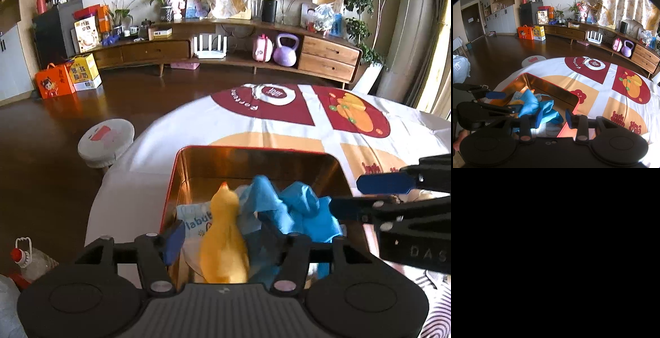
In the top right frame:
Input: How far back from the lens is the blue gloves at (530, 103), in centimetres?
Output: 19.9
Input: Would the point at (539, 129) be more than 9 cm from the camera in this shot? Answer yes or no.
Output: yes
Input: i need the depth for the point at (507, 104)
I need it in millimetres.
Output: 259
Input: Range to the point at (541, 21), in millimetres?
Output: 1655
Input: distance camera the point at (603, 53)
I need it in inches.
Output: 57.4
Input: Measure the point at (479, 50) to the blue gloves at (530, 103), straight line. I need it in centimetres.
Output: 310.9
